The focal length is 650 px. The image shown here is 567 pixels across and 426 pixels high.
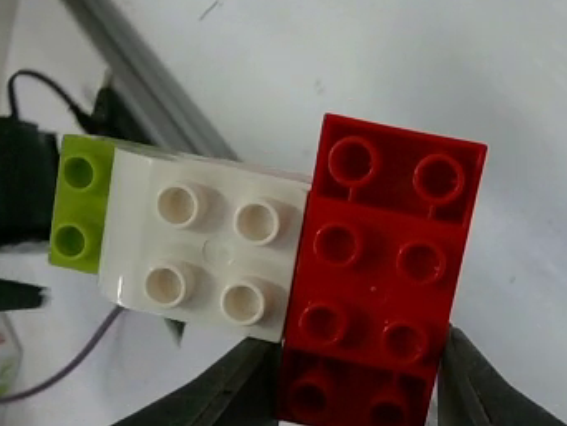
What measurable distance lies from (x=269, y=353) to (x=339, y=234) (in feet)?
0.09

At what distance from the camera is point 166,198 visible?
13.4 cm

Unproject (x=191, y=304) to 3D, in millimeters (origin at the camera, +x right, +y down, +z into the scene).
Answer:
(-18, 18, 134)

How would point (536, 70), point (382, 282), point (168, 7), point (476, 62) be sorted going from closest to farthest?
point (382, 282)
point (536, 70)
point (476, 62)
point (168, 7)

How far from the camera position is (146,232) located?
0.445 feet

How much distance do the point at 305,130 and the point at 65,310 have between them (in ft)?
1.36

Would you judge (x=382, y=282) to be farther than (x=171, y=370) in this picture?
No

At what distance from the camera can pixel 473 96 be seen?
0.31 meters

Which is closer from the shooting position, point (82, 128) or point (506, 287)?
point (506, 287)

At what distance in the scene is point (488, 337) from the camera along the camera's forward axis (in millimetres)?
310

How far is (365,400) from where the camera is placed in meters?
0.13

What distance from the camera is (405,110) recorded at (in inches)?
13.54

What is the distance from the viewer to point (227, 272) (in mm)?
131

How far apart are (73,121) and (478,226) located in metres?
0.45

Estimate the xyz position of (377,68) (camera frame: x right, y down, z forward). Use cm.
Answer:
(5.2, -7.9, 35.7)

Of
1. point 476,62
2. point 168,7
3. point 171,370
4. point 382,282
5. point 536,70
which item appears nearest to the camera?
point 382,282

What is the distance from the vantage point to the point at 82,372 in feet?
2.29

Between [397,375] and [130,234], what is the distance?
0.06 m

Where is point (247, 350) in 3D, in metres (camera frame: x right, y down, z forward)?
(-0.006, 0.026, 0.124)

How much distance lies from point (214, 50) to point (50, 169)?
13.6 centimetres

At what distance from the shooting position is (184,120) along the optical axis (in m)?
0.50

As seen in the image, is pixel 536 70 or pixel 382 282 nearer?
pixel 382 282
